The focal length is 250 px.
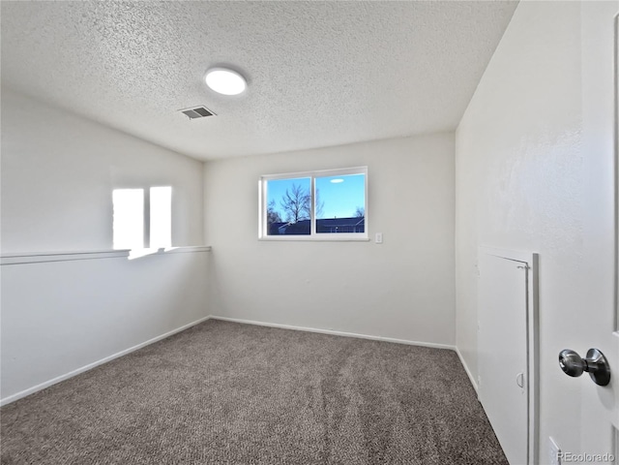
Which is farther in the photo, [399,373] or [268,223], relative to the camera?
[268,223]

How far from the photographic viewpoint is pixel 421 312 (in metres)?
2.81

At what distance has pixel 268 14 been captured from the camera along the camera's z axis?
128 centimetres

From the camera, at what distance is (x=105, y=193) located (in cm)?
250

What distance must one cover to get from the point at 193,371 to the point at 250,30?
264cm

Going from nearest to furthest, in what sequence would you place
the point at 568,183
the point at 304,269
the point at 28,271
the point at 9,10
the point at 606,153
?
the point at 606,153, the point at 568,183, the point at 9,10, the point at 28,271, the point at 304,269

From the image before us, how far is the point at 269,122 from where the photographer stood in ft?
8.15

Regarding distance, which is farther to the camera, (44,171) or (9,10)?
(44,171)

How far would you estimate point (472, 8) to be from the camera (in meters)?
1.26

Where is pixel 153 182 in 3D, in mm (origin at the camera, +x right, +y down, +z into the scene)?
(-1901, -606, 3010)

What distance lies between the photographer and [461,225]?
239 centimetres

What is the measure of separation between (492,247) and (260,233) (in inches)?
107

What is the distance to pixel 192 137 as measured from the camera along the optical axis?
2.85 metres

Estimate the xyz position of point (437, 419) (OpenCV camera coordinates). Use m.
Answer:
(0.85, 1.24, 1.63)

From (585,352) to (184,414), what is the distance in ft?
6.99

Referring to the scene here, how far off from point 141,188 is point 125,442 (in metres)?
2.41

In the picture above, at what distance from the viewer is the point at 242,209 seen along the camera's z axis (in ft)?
11.8

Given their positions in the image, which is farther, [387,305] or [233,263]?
[233,263]

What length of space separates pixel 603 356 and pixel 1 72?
3267mm

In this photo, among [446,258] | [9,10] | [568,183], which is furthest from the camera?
[446,258]

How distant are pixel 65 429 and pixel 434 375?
2712 mm

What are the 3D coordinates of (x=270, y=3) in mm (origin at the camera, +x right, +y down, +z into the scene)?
(-193, -1128, 1220)

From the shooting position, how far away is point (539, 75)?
3.39 feet
